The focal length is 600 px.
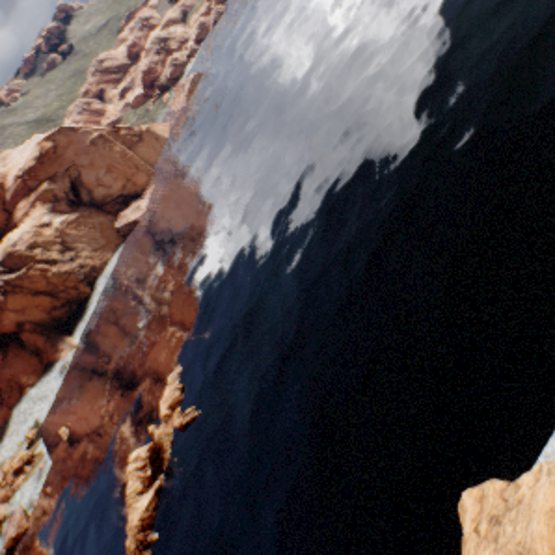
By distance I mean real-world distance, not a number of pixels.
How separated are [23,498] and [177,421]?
122 feet

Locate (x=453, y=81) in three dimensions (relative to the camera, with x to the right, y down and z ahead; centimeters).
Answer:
(1467, -1640, 4601)

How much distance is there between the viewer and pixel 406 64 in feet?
176

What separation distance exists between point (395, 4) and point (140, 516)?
181 ft

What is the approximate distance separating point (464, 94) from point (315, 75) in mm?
30927

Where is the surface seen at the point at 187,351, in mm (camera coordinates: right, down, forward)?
(-8924, 6729, 65720)

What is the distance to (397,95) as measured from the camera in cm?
5246

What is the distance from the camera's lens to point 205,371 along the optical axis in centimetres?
6013

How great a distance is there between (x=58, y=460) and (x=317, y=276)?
4910 cm

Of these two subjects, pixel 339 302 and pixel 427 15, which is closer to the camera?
pixel 339 302

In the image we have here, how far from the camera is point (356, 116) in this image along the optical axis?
188ft

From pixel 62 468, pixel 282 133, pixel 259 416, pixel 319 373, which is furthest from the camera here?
pixel 62 468

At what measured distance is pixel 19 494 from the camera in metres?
85.9

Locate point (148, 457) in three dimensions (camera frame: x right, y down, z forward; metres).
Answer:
(-10.94, 14.87, 58.10)

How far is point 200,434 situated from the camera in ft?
183

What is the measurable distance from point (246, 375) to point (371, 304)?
15.0m

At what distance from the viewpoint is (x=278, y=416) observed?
47.1 metres

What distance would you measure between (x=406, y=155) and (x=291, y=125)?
26102 mm

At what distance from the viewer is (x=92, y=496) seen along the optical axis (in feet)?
227

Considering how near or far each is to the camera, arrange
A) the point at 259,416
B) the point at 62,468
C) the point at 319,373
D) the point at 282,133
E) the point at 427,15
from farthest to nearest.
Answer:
1. the point at 62,468
2. the point at 282,133
3. the point at 427,15
4. the point at 259,416
5. the point at 319,373

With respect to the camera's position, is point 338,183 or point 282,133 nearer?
point 338,183

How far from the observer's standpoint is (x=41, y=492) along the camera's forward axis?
8244 centimetres

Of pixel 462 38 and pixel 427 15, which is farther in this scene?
pixel 427 15
